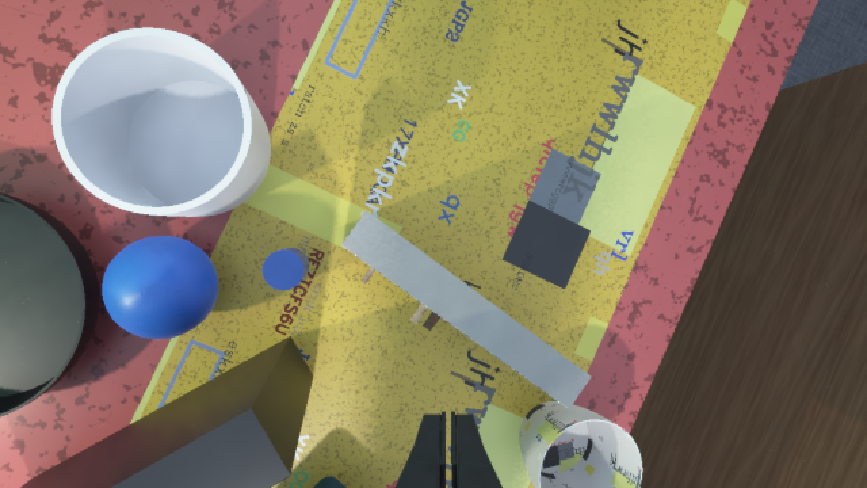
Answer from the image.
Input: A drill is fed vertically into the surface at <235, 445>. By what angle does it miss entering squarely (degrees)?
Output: 0
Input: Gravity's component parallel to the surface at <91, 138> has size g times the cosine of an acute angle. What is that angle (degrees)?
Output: 1
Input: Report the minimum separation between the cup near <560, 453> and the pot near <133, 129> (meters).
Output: 0.259
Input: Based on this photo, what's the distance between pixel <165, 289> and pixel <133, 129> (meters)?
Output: 0.127
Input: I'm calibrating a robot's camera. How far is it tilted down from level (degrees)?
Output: 81
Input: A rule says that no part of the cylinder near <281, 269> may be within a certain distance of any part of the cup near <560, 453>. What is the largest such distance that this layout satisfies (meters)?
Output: 0.196
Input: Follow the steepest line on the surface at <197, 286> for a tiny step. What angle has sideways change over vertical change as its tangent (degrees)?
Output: 36
